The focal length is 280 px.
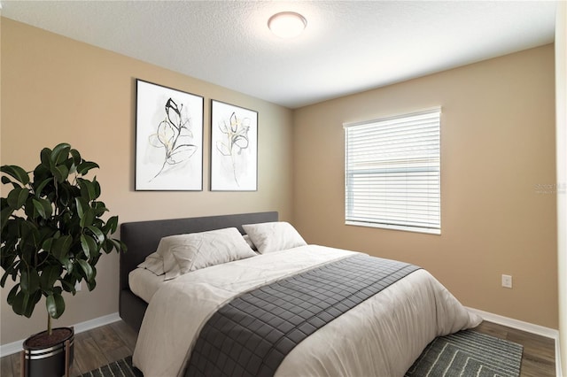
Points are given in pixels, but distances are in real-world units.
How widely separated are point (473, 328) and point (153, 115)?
370cm

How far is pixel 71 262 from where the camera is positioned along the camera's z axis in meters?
1.61

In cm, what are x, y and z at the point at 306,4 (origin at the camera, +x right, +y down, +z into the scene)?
(16, -129, 195)

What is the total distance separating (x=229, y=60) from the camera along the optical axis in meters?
2.78

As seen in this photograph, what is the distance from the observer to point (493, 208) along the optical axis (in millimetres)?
2715

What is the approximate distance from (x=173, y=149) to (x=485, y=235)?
3338mm

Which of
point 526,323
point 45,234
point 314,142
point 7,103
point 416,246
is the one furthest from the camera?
point 314,142

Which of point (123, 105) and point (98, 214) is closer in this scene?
point (98, 214)

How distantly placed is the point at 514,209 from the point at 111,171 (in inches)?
150

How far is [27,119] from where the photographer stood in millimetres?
2209

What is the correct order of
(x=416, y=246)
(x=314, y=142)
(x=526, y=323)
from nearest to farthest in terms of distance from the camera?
(x=526, y=323) → (x=416, y=246) → (x=314, y=142)

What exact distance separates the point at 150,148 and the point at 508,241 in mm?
3625

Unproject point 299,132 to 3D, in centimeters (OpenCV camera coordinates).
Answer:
(25, -90, 443)

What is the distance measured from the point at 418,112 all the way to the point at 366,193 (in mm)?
1156

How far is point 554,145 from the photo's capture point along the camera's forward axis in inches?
94.7

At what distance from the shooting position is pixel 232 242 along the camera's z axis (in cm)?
277

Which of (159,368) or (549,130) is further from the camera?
(549,130)

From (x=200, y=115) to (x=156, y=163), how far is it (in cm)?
78

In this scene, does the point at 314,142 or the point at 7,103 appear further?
the point at 314,142

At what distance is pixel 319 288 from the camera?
6.14 ft

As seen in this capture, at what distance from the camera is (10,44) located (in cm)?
213

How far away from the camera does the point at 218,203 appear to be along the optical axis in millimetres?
3498

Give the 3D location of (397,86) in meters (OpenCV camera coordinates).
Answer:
(1.38, -1.24, 3.36)
